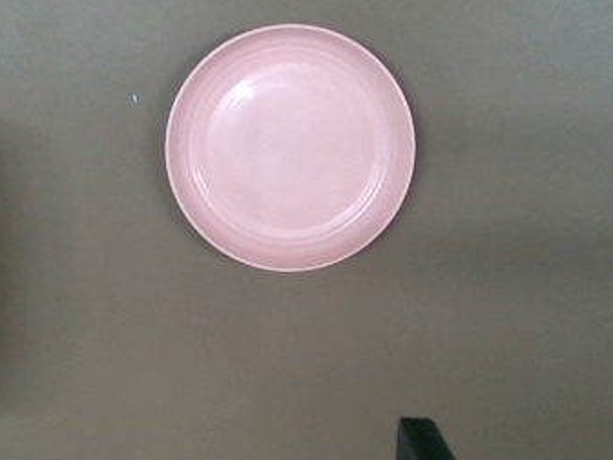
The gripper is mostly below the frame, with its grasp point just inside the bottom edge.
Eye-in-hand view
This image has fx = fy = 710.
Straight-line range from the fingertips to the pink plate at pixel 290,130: 44 cm.
